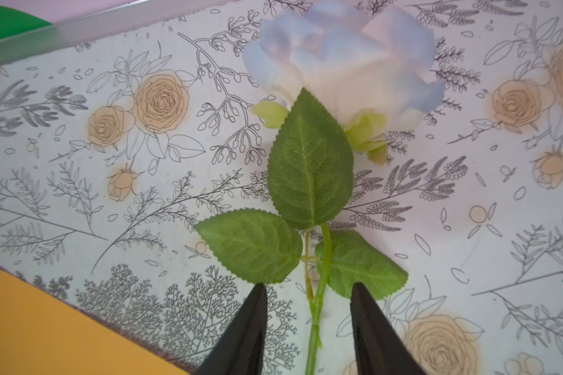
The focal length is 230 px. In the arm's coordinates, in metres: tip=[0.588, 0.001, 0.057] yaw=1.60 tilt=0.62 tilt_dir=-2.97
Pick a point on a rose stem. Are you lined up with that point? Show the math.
Rose stem: pixel (316, 317)
Spot straight below the gripper: (313, 271)
Offset right in the image ~ 0.002 m
Offset up in the image ~ -0.024 m
Image right, in the arm's axes = (cos(yaw), sin(yaw)) = (cos(1.60), sin(1.60)) = (-0.029, 1.000)
Image up, in the arm's axes = (-sin(yaw), cos(yaw)) = (-1.000, -0.029)
Move = offset right * image right + offset up * image up = 0.002 * (-0.029, 1.000) + (-0.024) * (-1.000, -0.029) = (0.024, 0.003) m
Goal = tip + move = (0.588, 0.001) + (0.024, 0.003) = (0.612, 0.004) m
Distance to move = sqrt(0.024**2 + 0.003**2) = 0.024 m
Lined up (within 0.02 m)? 0.024 >= 0.02, so no
